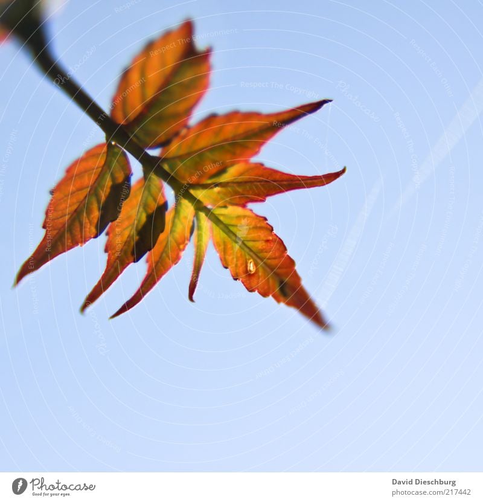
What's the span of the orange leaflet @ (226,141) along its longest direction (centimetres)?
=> 4.7
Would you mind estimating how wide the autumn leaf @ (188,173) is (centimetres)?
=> 8.3
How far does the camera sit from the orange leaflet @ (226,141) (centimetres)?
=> 18.3
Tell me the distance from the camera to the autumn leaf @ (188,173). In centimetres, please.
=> 18.5
